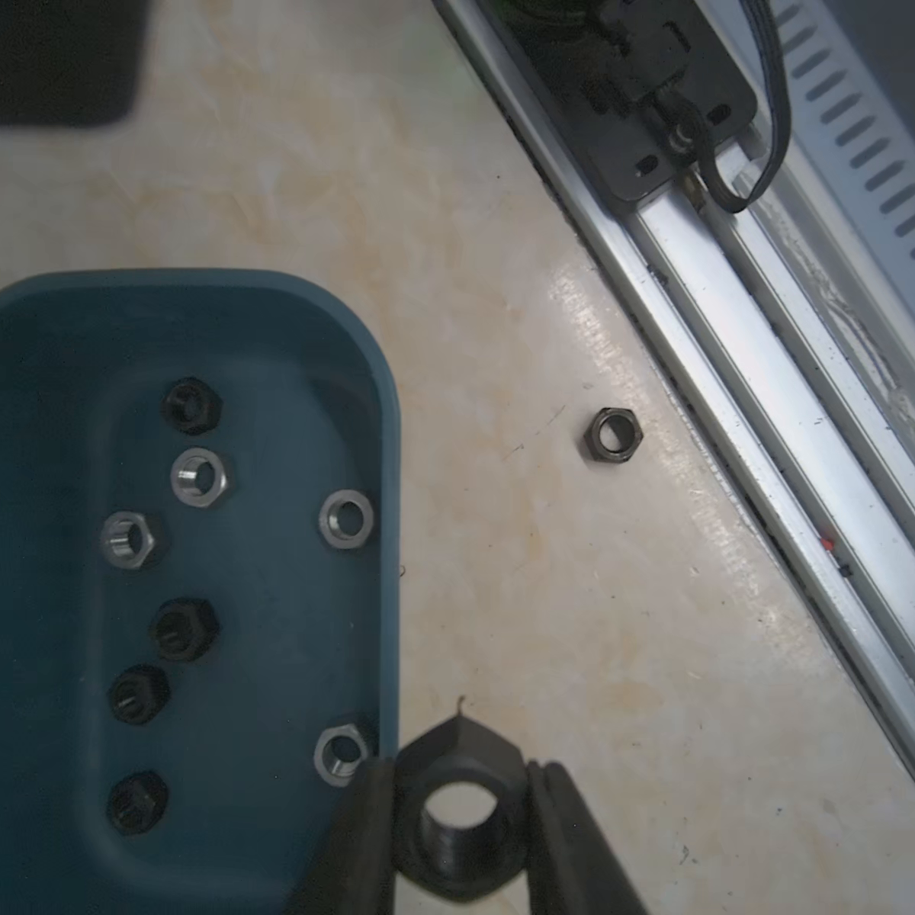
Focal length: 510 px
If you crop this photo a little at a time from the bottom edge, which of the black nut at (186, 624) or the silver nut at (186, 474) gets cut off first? the black nut
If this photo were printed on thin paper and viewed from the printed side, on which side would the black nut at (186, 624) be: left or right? left
